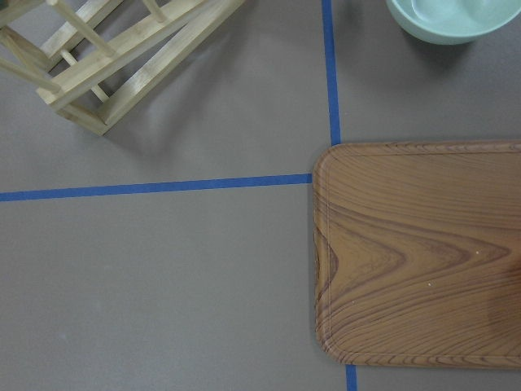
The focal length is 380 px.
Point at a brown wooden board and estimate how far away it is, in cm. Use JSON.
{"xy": [423, 260], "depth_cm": 36.1}
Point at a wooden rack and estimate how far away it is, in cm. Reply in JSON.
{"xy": [107, 58], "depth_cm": 33.2}
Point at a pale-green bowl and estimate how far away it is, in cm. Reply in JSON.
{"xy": [447, 15], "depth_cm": 38.2}
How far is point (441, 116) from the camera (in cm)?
37.9
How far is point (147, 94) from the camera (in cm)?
41.3
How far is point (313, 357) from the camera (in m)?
0.372
